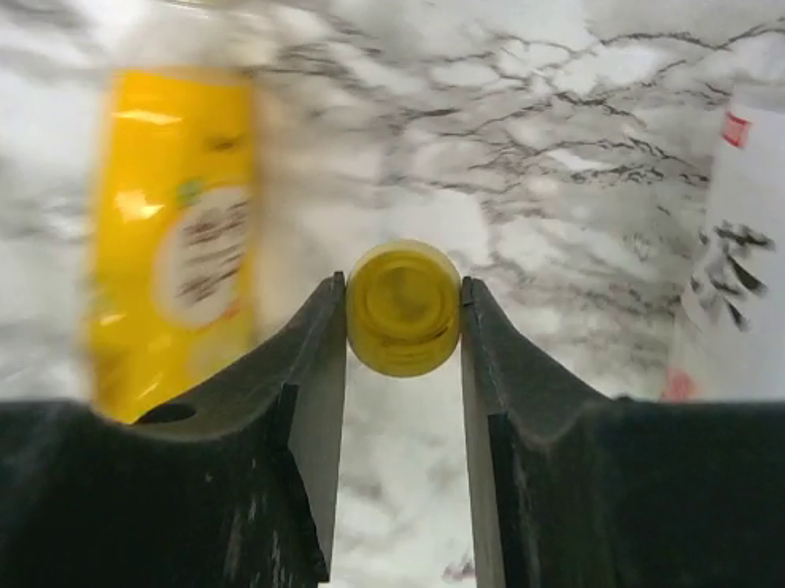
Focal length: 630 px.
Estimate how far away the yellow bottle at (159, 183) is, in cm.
20.5
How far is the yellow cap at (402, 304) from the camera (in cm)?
14.9
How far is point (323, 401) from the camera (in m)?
0.09
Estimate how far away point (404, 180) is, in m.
0.23
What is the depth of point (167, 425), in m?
0.07
